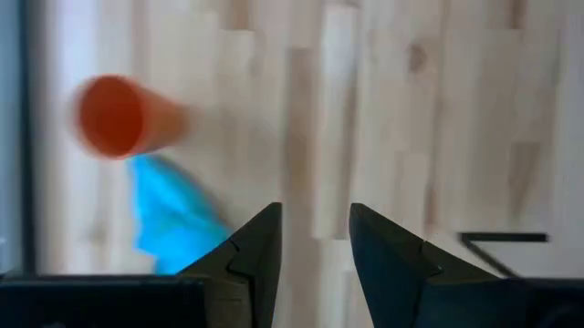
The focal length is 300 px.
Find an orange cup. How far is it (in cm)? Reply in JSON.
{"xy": [130, 122], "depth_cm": 33.8}
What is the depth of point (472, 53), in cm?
34.2
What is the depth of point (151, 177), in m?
0.358
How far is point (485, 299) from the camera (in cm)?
4.3
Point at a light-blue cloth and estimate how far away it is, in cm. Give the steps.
Position in the image: (183, 231)
Opposite edges: (139, 225), (197, 187)
Apparent size = sqrt((197 - 139)^2 + (225 - 187)^2) = 69 px
Physical size: about 8.0 cm
Distance from the camera = focal length * physical size / apparent size = 300 * 8.0 / 69 = 34.8 cm
